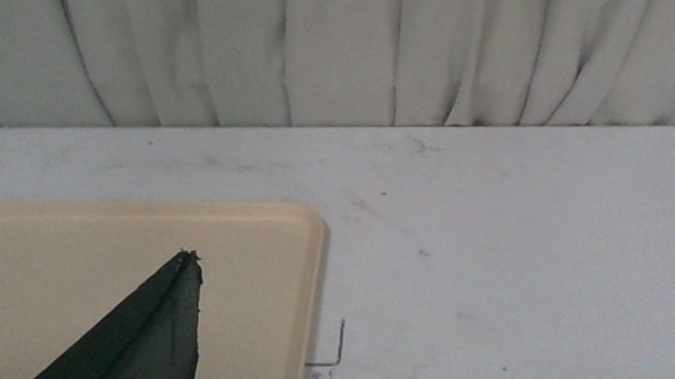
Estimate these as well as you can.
**Question:** What lateral and vertical jog brings the TCP onto the line toward the plate at (x=62, y=313)?
**Answer:** 22.4cm to the left, 26.1cm down

**Question:** What distance along the pointing axis separates the jaws from the plate at (x=62, y=313)?
**Answer:** ~22.5cm

